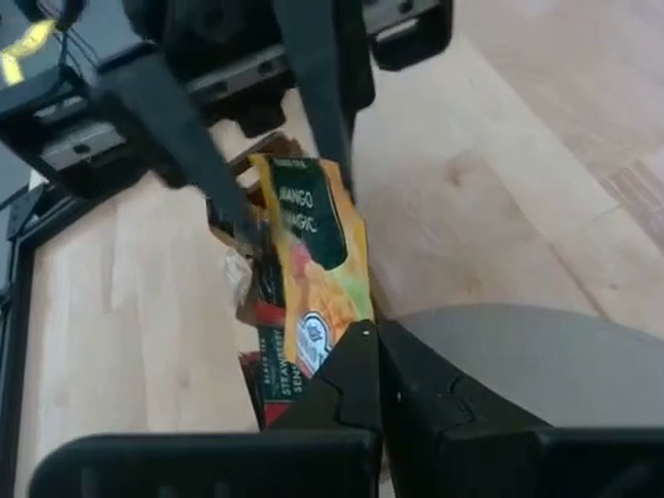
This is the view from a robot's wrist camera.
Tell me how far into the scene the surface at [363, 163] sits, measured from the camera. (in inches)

14.7 inches

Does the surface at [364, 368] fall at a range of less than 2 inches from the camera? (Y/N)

N

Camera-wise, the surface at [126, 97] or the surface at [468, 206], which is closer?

the surface at [126, 97]

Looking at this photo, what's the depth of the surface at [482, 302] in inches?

11.1 inches

